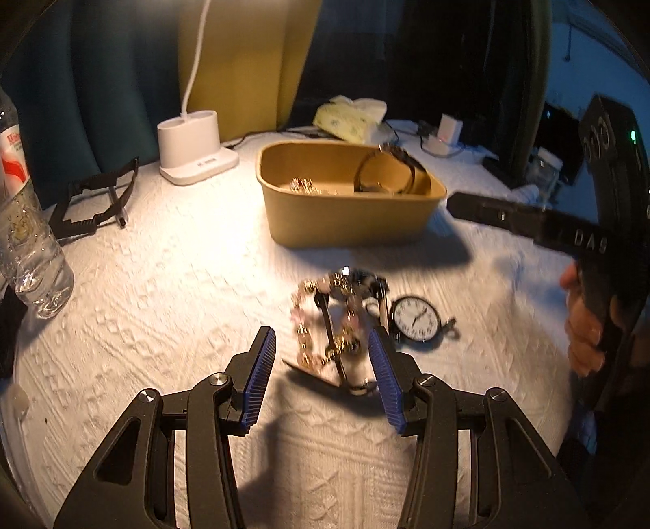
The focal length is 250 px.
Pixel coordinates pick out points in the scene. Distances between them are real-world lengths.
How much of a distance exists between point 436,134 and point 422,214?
1.385 feet

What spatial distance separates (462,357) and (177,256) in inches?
9.06

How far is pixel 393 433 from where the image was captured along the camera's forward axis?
0.110 metres

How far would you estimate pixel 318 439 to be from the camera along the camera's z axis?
106 millimetres

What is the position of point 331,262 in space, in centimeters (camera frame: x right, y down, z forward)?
(0.7, -0.3, 19.7)

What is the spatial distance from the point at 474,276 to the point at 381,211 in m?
0.112

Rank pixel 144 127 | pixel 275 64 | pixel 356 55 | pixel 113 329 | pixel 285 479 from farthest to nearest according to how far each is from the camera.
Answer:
pixel 356 55, pixel 275 64, pixel 144 127, pixel 113 329, pixel 285 479

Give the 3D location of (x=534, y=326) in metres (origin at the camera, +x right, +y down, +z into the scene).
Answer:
(0.197, 0.056, 0.166)

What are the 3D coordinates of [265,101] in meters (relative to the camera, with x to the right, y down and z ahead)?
(-0.098, -0.284, 0.356)

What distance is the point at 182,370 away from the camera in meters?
0.120

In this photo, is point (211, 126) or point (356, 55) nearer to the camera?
point (211, 126)

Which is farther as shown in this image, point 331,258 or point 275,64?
point 275,64

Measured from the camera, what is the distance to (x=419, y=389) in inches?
2.83

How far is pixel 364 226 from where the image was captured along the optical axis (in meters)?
0.192

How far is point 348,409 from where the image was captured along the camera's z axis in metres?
0.119

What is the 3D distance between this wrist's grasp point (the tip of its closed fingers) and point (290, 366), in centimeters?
2.7

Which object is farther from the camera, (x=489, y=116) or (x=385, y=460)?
(x=489, y=116)

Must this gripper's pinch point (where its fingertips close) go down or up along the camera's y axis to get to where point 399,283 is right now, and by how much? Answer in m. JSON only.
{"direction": "up", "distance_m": 0.022}

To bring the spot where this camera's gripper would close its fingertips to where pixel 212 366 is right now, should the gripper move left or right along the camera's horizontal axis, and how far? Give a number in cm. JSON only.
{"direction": "left", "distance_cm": 6.3}

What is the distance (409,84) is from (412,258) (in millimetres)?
663

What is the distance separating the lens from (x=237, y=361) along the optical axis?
0.089 m

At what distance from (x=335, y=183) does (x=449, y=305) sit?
0.586 ft

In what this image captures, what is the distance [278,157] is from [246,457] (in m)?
0.250

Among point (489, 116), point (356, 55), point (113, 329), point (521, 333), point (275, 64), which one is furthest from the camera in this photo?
point (489, 116)

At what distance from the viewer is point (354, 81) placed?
1.567 feet

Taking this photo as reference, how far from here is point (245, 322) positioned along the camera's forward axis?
0.150 metres

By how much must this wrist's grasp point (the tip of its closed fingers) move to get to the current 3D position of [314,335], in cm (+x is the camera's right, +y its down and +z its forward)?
(-0.5, 0.8, 2.0)
